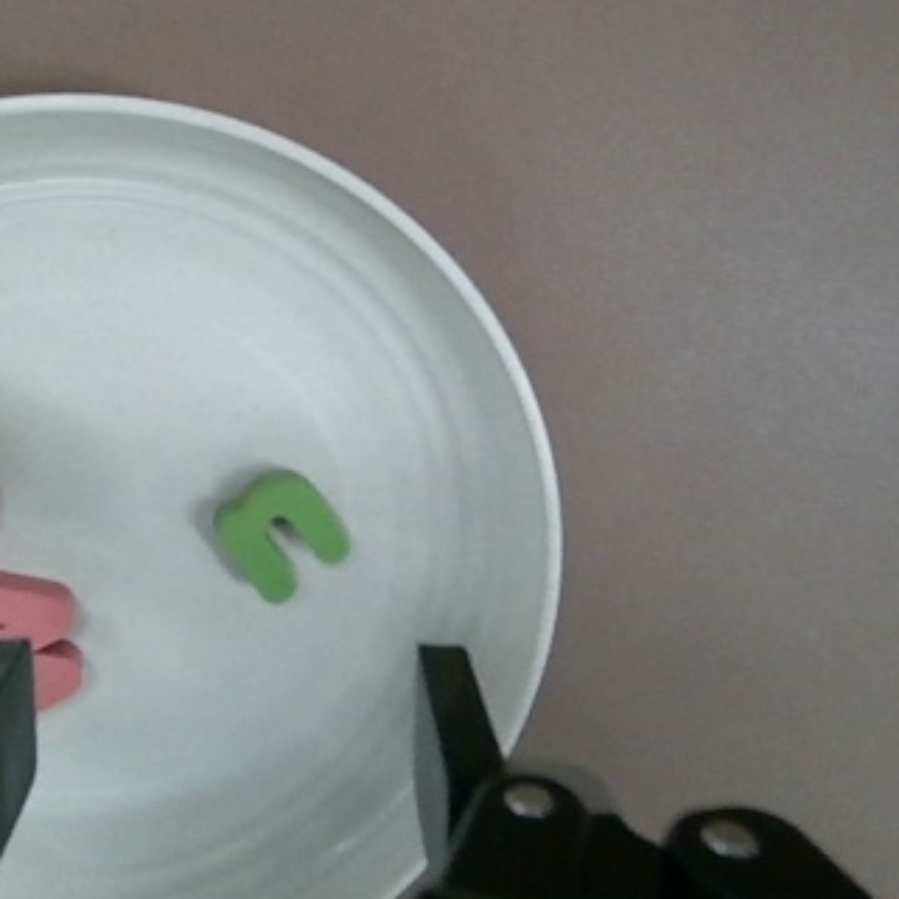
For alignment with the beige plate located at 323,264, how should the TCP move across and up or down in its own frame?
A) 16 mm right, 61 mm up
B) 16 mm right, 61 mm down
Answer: A) 16 mm right, 61 mm up
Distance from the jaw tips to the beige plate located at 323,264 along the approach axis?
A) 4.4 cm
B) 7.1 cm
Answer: B) 7.1 cm
